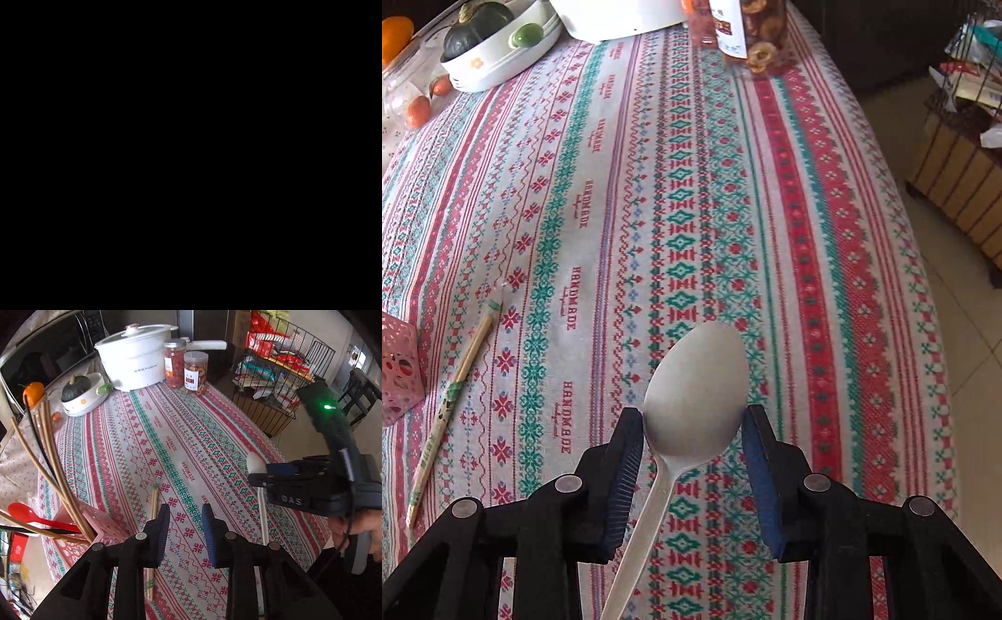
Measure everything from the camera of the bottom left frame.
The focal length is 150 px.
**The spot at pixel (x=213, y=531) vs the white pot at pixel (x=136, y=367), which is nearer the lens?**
That would be the spot at pixel (x=213, y=531).

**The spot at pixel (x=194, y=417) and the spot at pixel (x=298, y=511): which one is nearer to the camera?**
It looks like the spot at pixel (x=298, y=511) is nearer.

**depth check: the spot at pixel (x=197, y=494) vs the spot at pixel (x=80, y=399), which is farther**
The spot at pixel (x=80, y=399) is the more distant one.

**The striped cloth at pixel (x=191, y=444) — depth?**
11.7 in from the camera.

